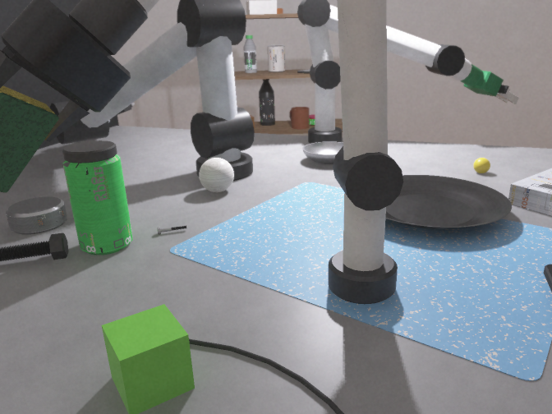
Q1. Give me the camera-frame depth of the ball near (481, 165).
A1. 93.7 cm

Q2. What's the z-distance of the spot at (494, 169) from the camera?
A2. 97.7 cm

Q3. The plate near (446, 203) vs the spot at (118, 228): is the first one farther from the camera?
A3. yes

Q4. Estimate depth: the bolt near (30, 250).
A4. 64.3 cm

